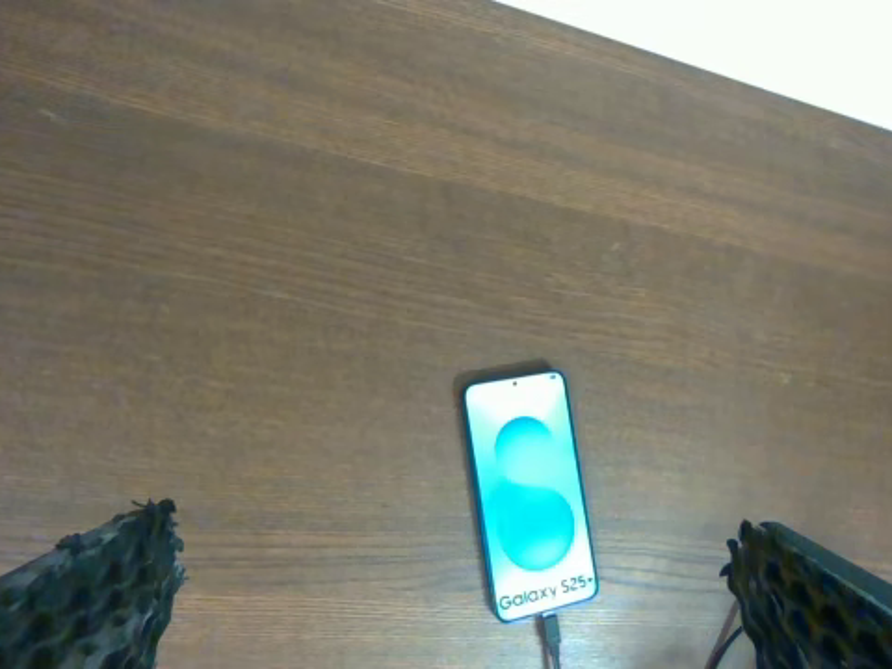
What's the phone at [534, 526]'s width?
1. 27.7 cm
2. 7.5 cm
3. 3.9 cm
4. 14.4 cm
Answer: 2
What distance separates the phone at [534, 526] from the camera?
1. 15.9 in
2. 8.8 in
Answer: 1
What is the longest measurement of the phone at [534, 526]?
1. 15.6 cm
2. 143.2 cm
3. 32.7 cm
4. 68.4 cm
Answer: 1
